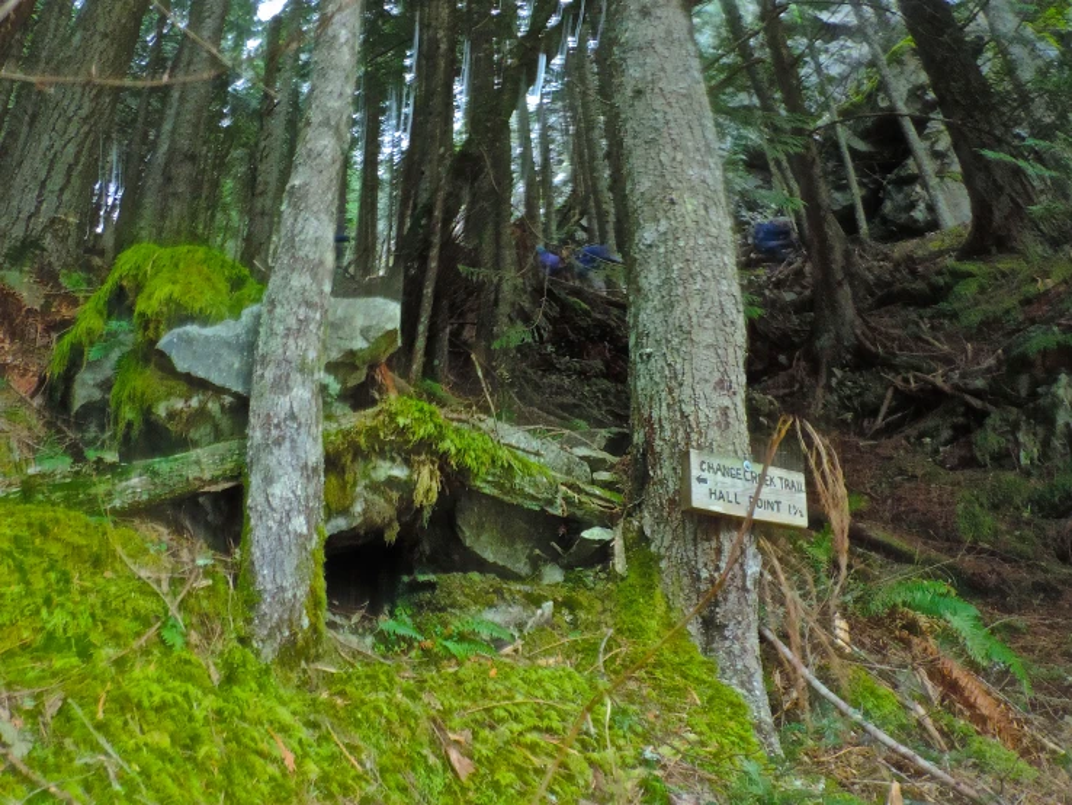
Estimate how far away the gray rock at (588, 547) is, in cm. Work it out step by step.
Opposite edges: (564, 554), (610, 554)
Real size ~ 29.6 cm
Size in pixels = 610 - 564 = 46 px
Focal length ~ 760 px
Depth = focal length * real size / size in pixels = 760 * 29.6 / 46 = 489.0 cm
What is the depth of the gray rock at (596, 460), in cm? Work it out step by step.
Opposite edges: (570, 451), (615, 463)
Real size ~ 33.8 cm
Size in pixels = sqrt((615 - 570)**2 + (463 - 451)**2) = 47 px
Depth = focal length * real size / size in pixels = 760 * 33.8 / 47 = 546.6 cm
